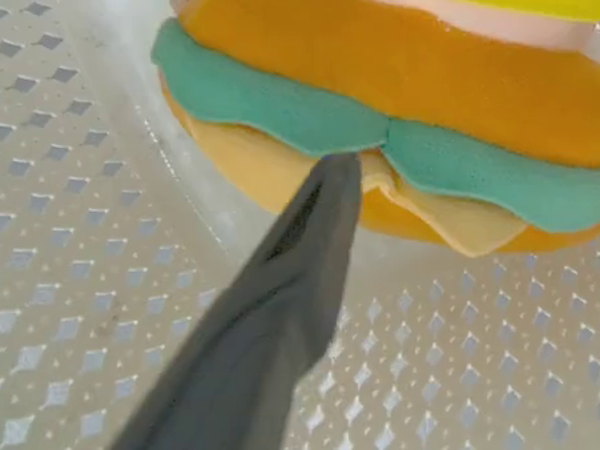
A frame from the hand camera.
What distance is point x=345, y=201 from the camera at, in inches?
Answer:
4.1 inches.
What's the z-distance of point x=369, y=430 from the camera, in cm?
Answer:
20.4 centimetres.
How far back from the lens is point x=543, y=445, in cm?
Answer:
16.5 centimetres.
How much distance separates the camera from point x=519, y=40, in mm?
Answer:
168 millimetres.
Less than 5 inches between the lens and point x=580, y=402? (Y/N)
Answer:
N.
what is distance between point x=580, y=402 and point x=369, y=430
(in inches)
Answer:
2.5 inches.
